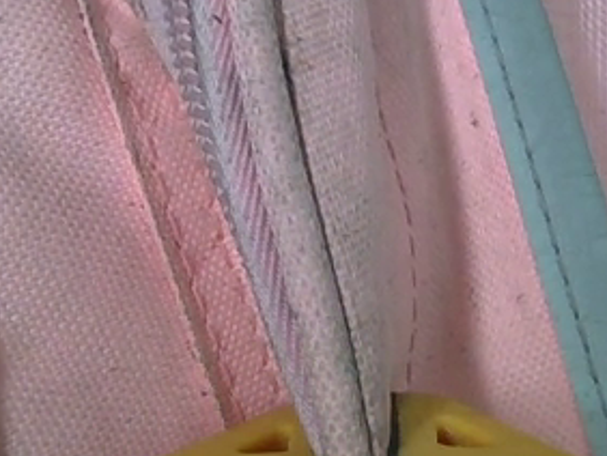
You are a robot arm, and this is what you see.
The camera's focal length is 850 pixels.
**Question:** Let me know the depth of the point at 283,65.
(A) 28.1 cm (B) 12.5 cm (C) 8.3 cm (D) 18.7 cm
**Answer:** (C) 8.3 cm

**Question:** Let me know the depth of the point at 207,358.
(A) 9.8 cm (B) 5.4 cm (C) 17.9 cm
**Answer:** (A) 9.8 cm

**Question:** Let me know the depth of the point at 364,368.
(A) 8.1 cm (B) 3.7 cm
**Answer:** (A) 8.1 cm

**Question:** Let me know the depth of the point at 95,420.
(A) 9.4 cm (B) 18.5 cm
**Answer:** (A) 9.4 cm

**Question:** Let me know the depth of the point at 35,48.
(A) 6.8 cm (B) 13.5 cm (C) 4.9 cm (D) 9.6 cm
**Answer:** (D) 9.6 cm

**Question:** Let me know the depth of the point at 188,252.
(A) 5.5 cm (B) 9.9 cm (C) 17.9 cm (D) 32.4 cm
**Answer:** (B) 9.9 cm

